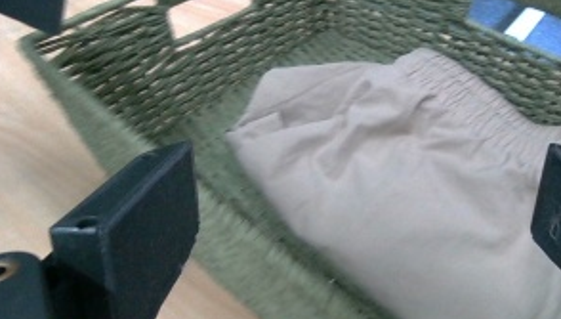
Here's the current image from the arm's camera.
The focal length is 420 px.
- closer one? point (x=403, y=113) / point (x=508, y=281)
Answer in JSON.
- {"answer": "point (x=508, y=281)"}
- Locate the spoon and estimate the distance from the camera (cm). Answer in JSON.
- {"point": null, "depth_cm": null}
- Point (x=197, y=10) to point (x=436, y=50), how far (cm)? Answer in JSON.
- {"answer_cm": 28.2}
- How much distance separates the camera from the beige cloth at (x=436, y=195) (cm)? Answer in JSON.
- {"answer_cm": 25.2}
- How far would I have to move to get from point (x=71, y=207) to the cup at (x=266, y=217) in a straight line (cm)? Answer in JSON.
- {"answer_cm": null}
